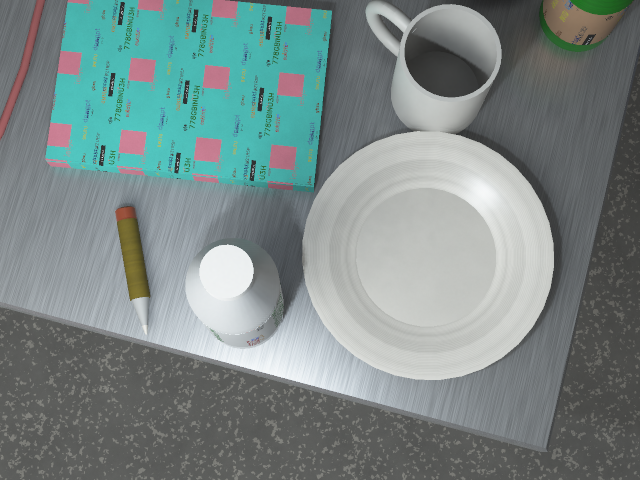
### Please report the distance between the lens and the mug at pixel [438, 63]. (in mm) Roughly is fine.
about 881 mm

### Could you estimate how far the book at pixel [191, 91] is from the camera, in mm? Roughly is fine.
about 861 mm

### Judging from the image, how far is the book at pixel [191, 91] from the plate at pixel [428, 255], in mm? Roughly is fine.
about 202 mm

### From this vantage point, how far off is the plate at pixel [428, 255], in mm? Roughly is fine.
about 857 mm

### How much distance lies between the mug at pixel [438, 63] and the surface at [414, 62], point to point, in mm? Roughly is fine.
about 17 mm

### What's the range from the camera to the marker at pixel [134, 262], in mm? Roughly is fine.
about 844 mm

